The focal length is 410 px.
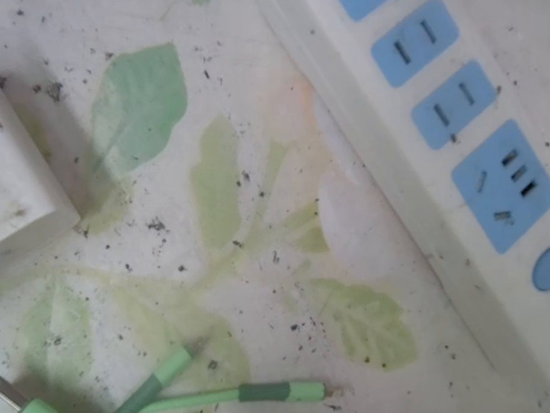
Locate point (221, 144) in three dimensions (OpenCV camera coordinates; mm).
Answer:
(-20, -21, 155)

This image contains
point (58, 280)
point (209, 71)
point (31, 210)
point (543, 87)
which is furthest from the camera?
point (543, 87)

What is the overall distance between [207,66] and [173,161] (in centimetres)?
3.6

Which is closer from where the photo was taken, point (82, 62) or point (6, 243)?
point (6, 243)

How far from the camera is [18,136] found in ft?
0.389

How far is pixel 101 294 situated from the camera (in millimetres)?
137

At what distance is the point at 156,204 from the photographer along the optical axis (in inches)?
5.76

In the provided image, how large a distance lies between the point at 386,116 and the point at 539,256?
2.94 inches

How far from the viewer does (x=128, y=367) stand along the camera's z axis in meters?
0.136

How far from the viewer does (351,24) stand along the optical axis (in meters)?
0.144

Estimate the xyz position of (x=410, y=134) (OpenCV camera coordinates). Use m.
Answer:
(0.046, -0.022, 0.146)

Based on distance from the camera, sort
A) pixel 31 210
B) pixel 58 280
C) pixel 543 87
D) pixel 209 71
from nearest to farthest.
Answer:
pixel 31 210 < pixel 58 280 < pixel 209 71 < pixel 543 87

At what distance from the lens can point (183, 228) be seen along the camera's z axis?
0.148 metres

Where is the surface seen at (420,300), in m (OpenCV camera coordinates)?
(0.060, 0.037, 0.168)

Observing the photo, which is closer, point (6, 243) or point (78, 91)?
point (6, 243)

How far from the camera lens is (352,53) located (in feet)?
0.471

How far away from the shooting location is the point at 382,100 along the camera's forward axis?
0.145 meters

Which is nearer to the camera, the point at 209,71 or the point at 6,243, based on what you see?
the point at 6,243

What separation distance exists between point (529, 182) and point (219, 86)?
0.388 feet

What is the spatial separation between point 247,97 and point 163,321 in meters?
0.084

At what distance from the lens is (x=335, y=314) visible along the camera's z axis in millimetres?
157

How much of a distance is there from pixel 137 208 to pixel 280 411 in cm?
8.8

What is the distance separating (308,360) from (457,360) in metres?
0.066
